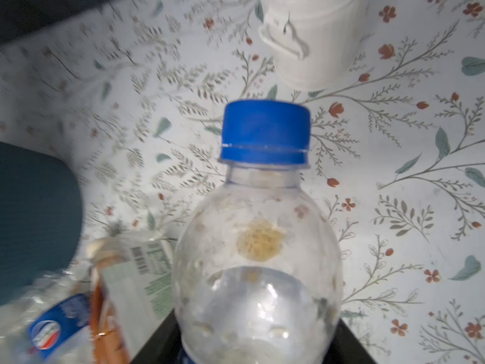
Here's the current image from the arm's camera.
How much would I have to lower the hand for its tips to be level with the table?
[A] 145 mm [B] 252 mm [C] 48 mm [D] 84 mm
A
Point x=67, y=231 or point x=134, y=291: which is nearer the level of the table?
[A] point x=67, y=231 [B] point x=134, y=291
A
